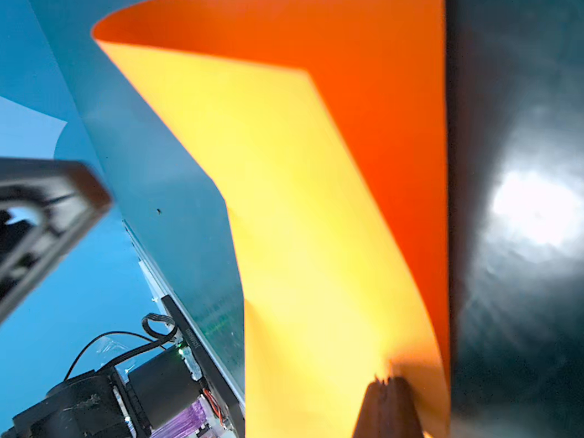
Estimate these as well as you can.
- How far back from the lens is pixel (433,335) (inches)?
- Approx. 2.9 inches.
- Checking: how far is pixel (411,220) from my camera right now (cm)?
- Approx. 6.4 centimetres.
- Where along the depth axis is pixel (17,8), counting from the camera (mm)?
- Approx. 521 millimetres.
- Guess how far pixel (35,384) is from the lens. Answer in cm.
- Approx. 77.4 centimetres.
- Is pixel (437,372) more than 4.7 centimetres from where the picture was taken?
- Yes.
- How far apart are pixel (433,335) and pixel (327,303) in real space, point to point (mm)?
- Approx. 41 millimetres.
